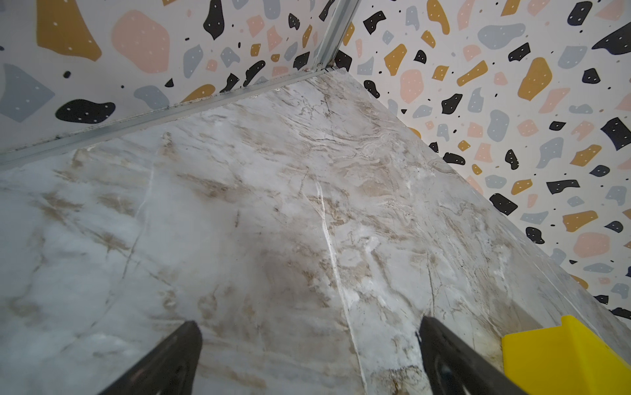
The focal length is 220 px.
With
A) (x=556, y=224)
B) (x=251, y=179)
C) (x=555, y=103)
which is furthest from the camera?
(x=556, y=224)

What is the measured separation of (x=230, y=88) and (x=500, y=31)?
0.479 metres

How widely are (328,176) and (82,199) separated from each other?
9.27 inches

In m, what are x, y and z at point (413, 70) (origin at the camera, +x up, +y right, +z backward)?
(0.278, 0.223, -0.480)

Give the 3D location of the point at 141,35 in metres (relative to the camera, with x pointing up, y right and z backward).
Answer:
(0.164, -0.174, -0.227)

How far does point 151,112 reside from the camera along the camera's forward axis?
0.940ft

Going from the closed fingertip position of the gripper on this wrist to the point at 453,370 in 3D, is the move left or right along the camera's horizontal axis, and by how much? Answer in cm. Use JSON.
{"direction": "right", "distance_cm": 4.8}

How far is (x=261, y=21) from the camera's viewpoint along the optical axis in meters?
0.336

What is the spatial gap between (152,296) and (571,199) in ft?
2.333

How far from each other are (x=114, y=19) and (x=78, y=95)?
76 mm

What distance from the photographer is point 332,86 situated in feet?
1.422

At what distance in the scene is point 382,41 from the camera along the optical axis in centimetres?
48.3

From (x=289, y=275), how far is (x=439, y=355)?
140 millimetres

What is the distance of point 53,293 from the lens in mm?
134

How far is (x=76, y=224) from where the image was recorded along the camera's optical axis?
0.511 feet

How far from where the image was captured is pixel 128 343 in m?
0.137

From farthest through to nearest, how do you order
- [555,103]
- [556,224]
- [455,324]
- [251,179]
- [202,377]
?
[556,224] > [555,103] > [455,324] > [251,179] > [202,377]

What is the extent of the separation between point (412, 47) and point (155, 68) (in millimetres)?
471

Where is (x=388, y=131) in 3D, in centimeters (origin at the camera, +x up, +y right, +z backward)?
(13.8, 15.2, -43.6)

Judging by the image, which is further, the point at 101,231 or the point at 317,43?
the point at 317,43

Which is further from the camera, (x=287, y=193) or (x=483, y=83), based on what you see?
(x=483, y=83)

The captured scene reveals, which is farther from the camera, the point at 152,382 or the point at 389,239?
the point at 389,239

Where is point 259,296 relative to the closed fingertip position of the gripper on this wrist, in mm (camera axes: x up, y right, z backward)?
(-18, -43, -89)

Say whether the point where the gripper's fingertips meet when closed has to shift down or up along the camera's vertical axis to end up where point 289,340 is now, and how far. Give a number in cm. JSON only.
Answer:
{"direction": "down", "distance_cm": 4.8}

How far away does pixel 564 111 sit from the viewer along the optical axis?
0.398 metres

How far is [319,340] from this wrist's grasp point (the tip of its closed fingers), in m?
0.107

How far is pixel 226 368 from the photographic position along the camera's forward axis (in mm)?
152
